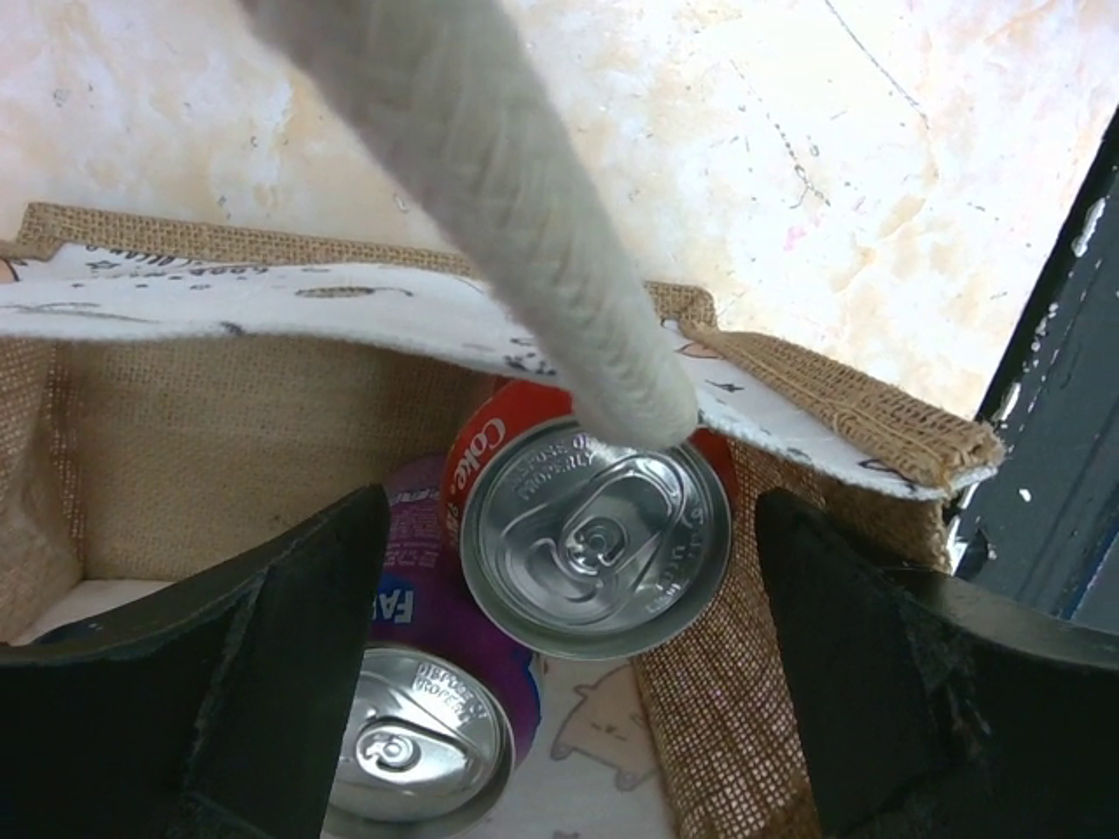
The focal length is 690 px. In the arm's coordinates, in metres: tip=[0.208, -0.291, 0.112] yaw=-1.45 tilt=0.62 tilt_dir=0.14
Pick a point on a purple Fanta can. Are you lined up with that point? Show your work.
Purple Fanta can: at (425, 610)
Spot straight below the gripper: (572, 508)
Error right in the picture ≈ -0.032 m
Error up in the picture ≈ -0.021 m
Picture right, in the arm's axes = (cos(yaw), sin(yaw)) = (cos(-1.45), sin(-1.45)) = (0.121, -0.993)
Picture up, in the arm's axes = (-sin(yaw), cos(yaw)) = (0.993, 0.121)
Move = error right × picture right + error up × picture up = -0.032 × (0.121, -0.993) + (-0.021) × (0.993, 0.121) = (-0.025, 0.029) m
Goal = tip + move = (0.208, -0.291) + (-0.025, 0.029) = (0.183, -0.262) m
Length of the move = √((-0.025)² + 0.029²) = 0.038 m
Lined up (within 0.02 m)? 0.038 ≥ 0.02, so no
